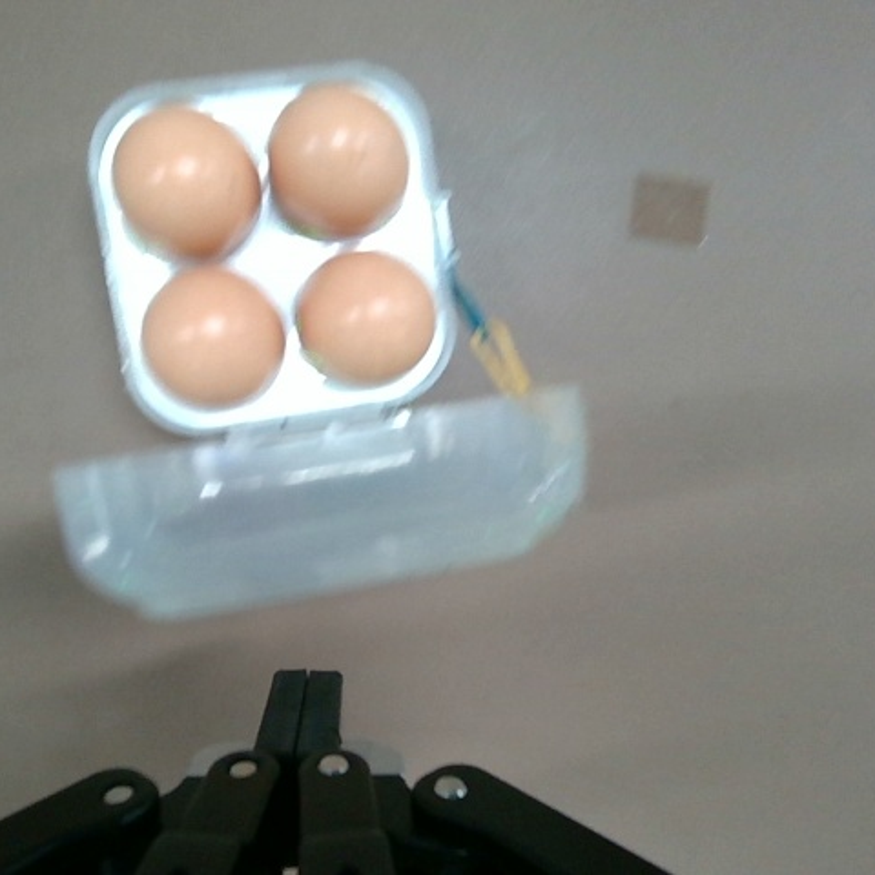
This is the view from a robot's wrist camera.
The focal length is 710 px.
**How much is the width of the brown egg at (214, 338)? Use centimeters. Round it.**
Approx. 4 centimeters

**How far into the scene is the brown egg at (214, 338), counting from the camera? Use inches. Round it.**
Approx. 7 inches

